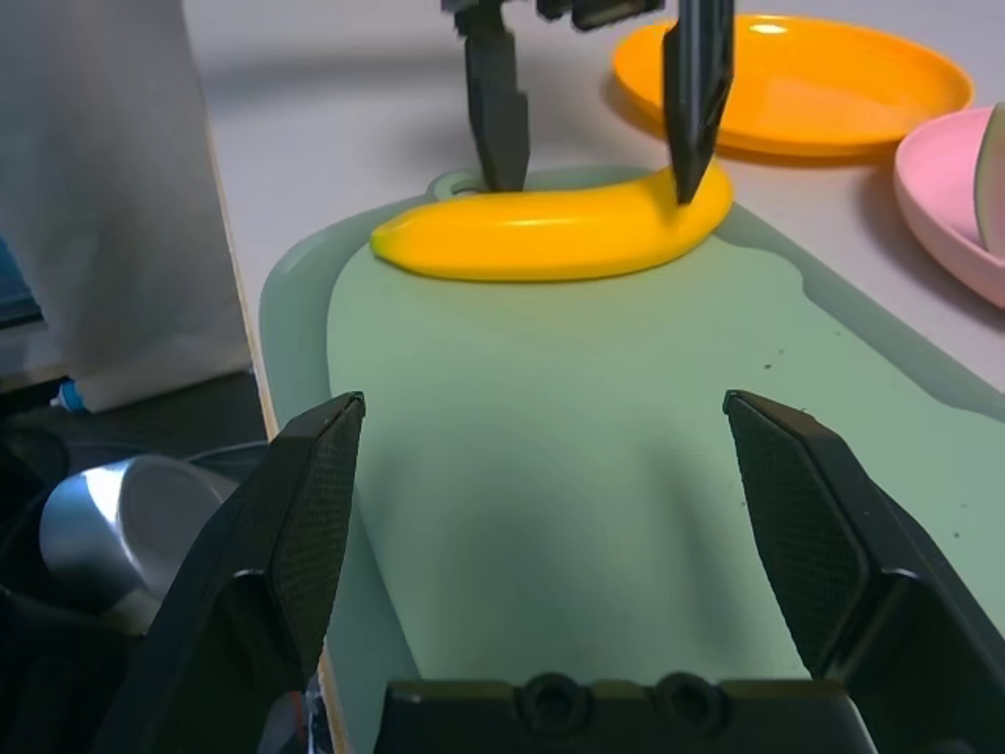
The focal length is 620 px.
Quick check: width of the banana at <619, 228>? I'd estimate 3.6 cm.
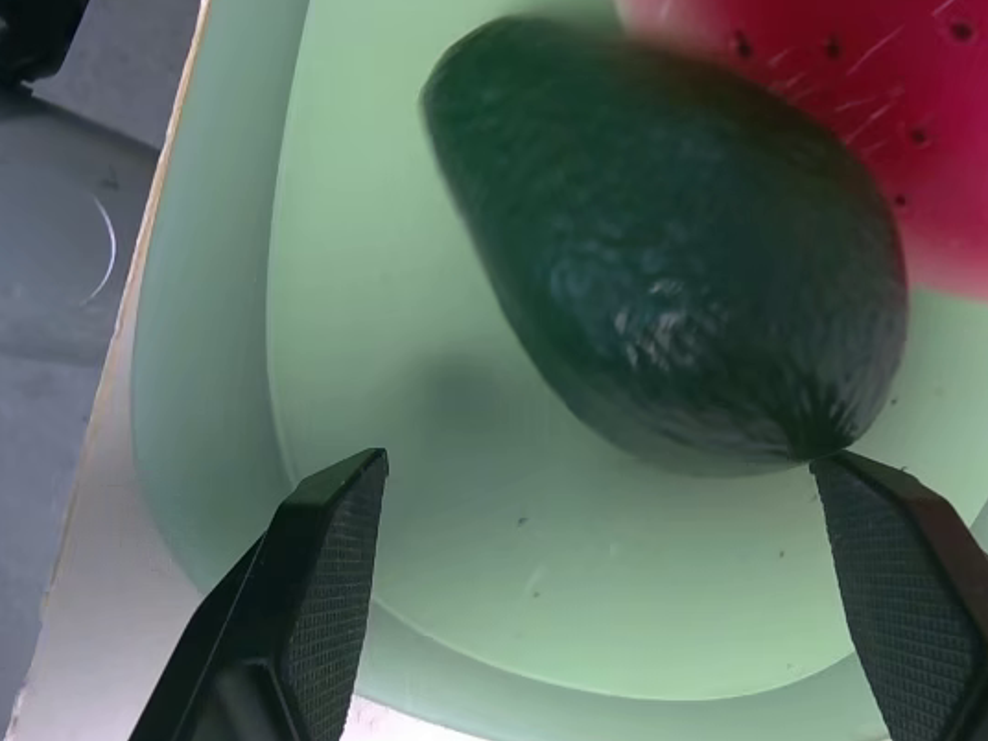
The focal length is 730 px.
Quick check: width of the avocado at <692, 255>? I'd estimate 5.9 cm.
